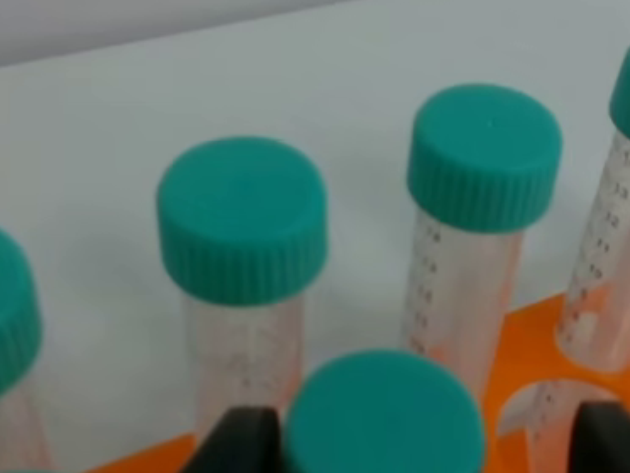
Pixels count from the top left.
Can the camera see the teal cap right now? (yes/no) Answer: yes
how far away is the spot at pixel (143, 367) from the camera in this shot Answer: around 271 millimeters
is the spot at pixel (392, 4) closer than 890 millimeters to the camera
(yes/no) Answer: yes
